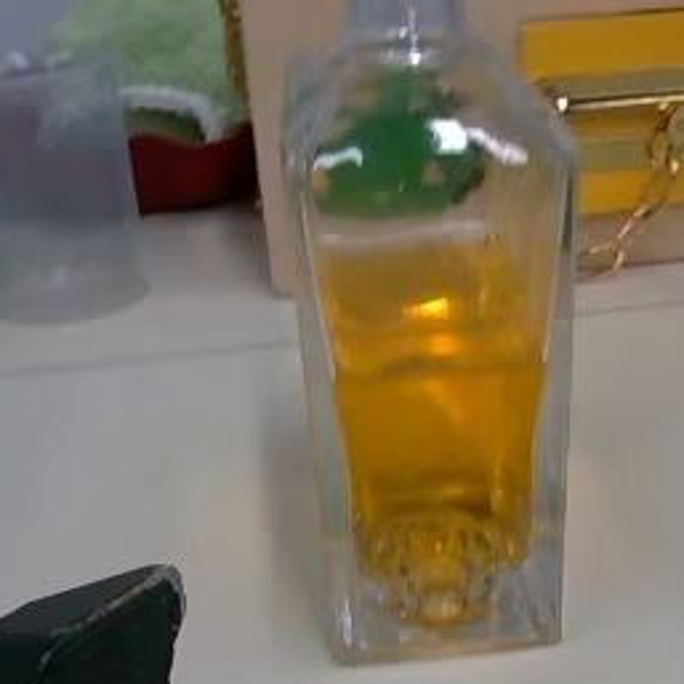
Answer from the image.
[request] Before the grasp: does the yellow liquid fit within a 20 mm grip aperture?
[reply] no
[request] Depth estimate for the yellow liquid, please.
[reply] 202 mm
